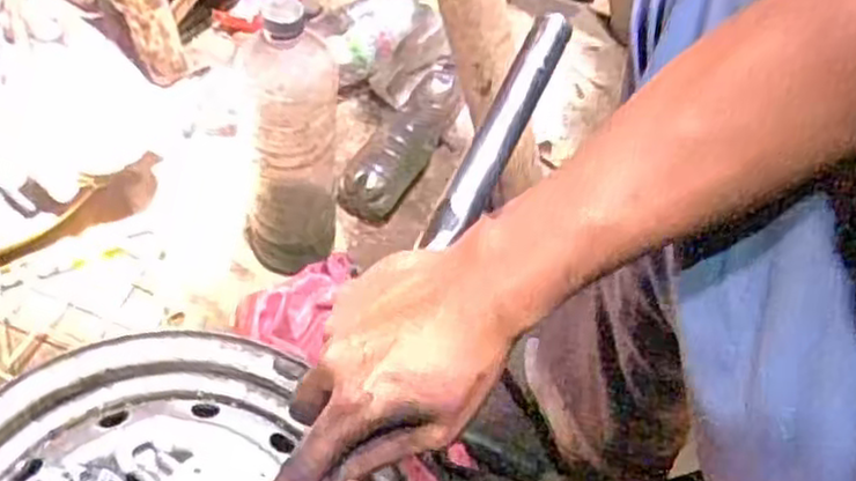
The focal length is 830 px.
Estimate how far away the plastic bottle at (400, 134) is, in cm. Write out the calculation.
Edge pixels: (454, 68), (347, 214)
True size ≈ 20.2 cm
Size in the image = √((454 - 347)² + (214 - 68)²) = 181 px
Distance = focal length × true size / size in the image = 830 × 20.2 / 181 = 92.6 cm
